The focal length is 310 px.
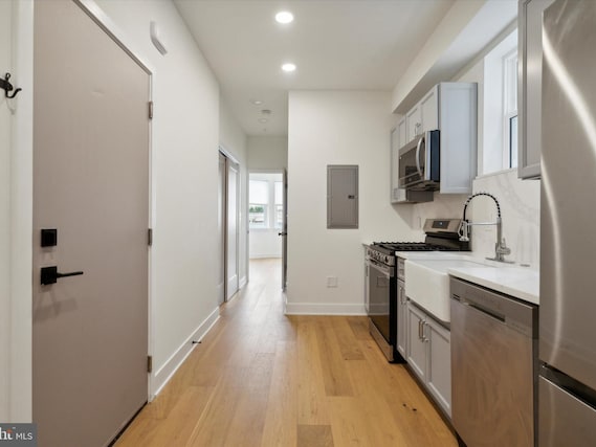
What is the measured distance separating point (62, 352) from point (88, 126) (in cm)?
97

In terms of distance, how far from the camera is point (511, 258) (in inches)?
80.5

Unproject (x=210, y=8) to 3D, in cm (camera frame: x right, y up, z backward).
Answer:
(-68, 167, -241)

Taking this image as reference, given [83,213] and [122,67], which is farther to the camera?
[122,67]

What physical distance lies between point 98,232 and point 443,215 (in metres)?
2.92

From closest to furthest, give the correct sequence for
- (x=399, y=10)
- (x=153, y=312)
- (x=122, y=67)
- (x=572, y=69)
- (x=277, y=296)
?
(x=572, y=69), (x=122, y=67), (x=153, y=312), (x=399, y=10), (x=277, y=296)

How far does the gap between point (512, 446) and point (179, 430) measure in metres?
1.58

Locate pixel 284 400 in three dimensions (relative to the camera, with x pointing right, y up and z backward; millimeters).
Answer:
(-88, -1144, -2000)

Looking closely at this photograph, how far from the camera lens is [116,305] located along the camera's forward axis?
164 cm

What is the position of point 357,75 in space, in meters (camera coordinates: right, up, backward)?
(0.68, 1.69, -3.54)

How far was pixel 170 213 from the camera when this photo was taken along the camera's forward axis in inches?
91.0

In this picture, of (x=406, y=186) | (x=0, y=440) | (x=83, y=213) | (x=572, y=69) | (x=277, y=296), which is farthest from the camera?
(x=277, y=296)

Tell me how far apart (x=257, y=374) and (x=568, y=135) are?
2.30 m

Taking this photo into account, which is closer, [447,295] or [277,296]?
[447,295]

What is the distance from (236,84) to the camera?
379cm

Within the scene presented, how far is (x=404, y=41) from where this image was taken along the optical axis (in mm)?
2859

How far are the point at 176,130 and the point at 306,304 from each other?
2563 millimetres

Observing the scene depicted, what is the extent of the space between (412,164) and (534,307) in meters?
2.20

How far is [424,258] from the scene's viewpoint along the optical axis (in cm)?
229

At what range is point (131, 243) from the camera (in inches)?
69.9

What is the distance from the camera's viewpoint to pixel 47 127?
1183 mm

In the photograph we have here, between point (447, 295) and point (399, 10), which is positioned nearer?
point (447, 295)

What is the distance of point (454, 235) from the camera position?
277 cm
